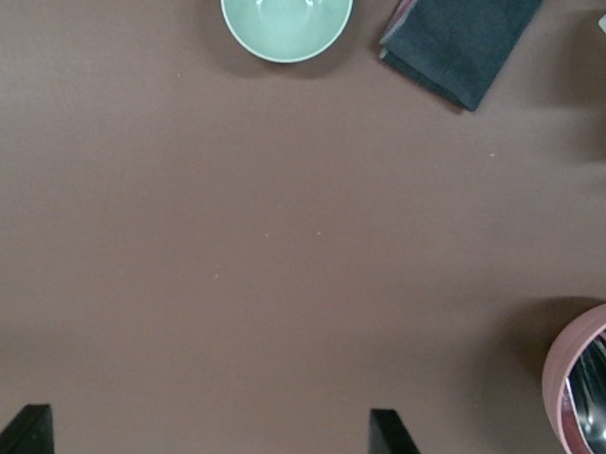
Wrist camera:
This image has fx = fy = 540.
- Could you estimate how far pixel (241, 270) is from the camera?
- 57.3 cm.
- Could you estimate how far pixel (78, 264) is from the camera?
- 55.9 cm.
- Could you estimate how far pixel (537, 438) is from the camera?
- 62.3 cm.
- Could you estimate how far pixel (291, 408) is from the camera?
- 59.8 cm.
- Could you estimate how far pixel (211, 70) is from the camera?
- 54.3 cm.
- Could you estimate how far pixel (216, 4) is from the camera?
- 53.4 cm.
